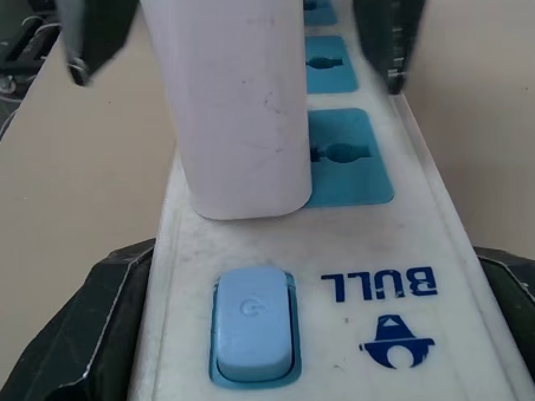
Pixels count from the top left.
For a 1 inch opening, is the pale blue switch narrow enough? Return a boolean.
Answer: True
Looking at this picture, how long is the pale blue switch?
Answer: 0.7 inches
